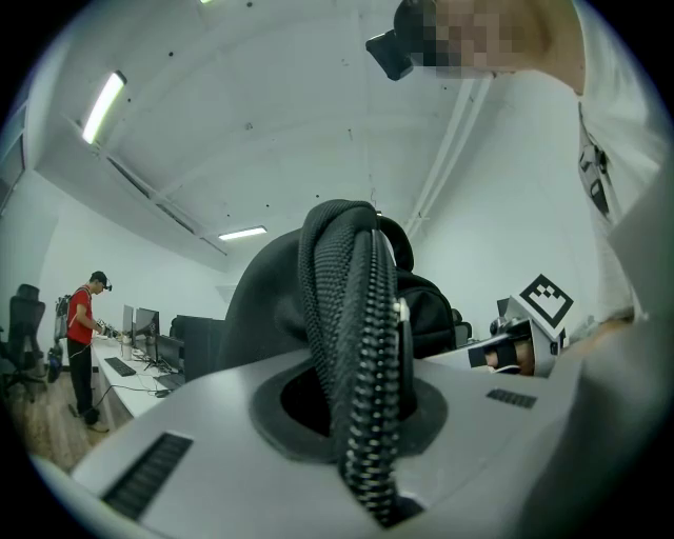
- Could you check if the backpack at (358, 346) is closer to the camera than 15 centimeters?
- yes
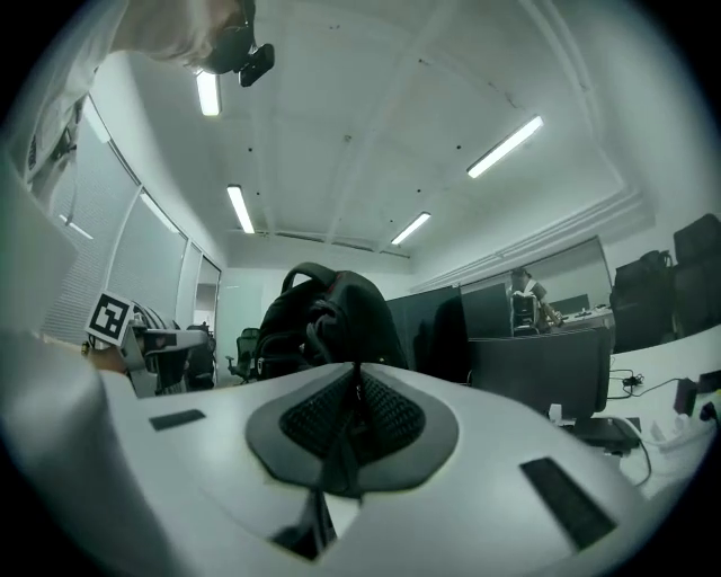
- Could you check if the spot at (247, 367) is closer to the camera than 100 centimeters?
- no
